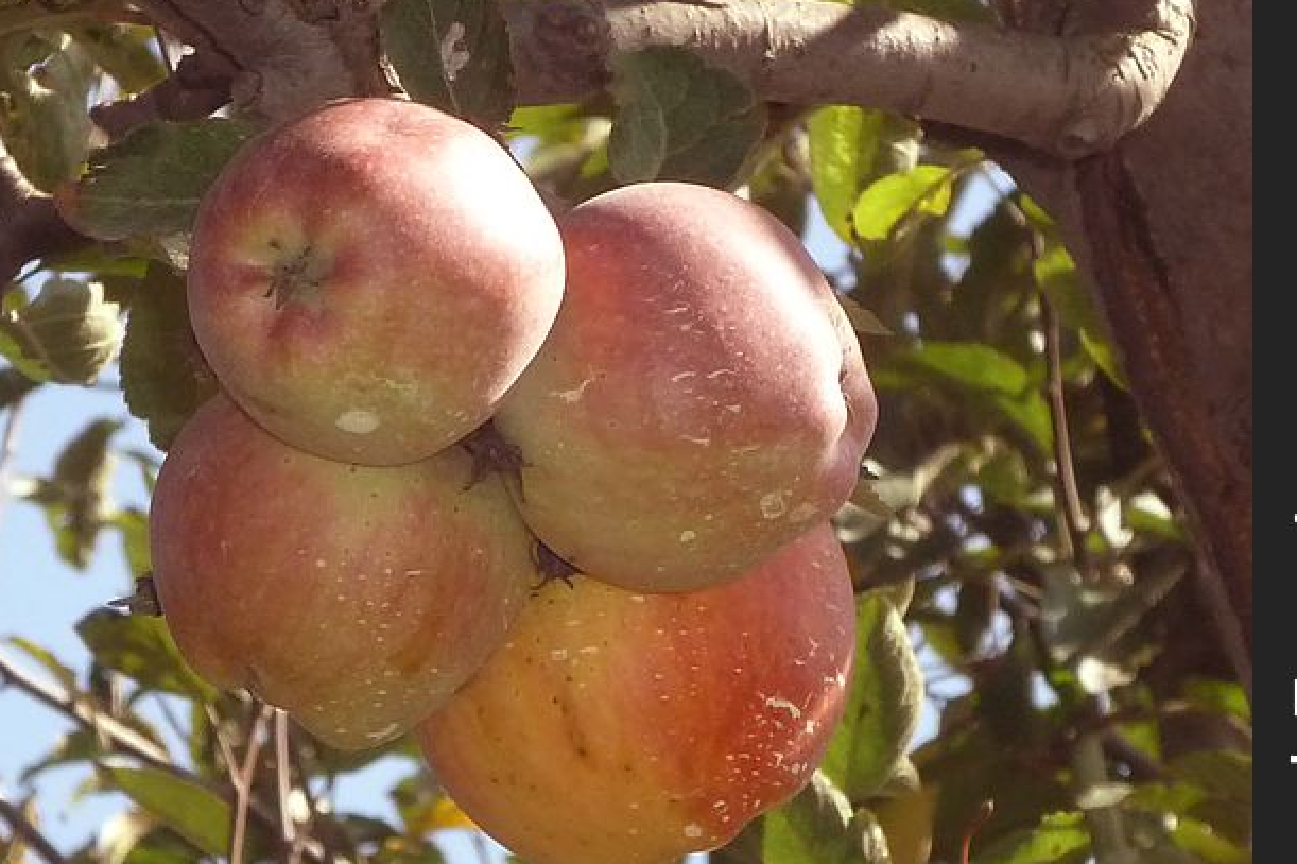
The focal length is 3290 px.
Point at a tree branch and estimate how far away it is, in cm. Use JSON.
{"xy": [865, 60], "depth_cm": 66.4}
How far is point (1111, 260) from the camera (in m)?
0.747
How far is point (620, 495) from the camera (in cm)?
52.4
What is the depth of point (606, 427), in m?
0.523
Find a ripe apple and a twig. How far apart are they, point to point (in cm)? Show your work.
Ripe apple: at (650, 716), depth: about 56.1 cm
Twig: at (1060, 425), depth: about 94.3 cm
Gap in the image plane: about 14.3 cm
Depth gap = 94.3 - 56.1 = 38.2 cm
Straight-line distance = sqrt(gap in the image plane^2 + depth gap^2) = sqrt(14.3^2 + 38.2^2) = 40.8 cm
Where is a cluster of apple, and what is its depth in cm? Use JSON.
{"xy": [521, 476], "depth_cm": 53.5}
